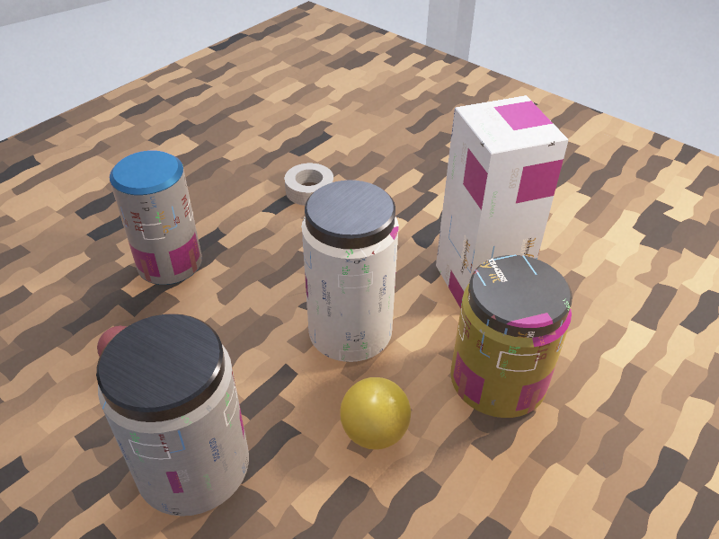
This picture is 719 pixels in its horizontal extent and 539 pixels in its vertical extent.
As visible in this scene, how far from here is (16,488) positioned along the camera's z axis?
1.740 feet

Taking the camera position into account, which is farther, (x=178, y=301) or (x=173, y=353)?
(x=178, y=301)

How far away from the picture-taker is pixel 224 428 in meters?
0.468

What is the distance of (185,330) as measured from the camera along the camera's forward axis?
0.466 meters

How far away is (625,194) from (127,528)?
0.631 metres

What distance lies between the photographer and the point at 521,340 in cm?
50.8

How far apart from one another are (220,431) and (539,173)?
32.3cm

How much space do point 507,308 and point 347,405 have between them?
0.144 m

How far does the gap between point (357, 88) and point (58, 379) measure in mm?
573

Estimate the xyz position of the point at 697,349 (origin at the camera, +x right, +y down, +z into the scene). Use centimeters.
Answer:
(31.4, 7.5, 63.4)

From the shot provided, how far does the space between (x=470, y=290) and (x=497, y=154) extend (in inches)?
4.30

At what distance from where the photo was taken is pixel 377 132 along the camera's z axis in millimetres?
890

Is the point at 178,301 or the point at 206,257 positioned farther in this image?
the point at 206,257

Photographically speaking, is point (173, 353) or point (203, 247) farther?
point (203, 247)

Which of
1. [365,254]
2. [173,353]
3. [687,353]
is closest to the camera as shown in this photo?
[173,353]

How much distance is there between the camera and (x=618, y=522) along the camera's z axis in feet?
1.688

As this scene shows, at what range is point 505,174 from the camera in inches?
21.75

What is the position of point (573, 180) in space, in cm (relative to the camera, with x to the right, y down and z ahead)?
(25.7, -10.7, 82.0)

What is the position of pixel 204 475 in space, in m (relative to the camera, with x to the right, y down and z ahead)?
(-0.109, 0.145, 0.480)

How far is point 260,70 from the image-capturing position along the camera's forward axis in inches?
39.57

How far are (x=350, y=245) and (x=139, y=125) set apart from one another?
502 millimetres

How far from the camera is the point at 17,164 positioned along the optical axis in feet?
2.733

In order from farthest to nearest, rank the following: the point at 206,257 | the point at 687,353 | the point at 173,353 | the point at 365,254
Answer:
the point at 206,257, the point at 687,353, the point at 365,254, the point at 173,353
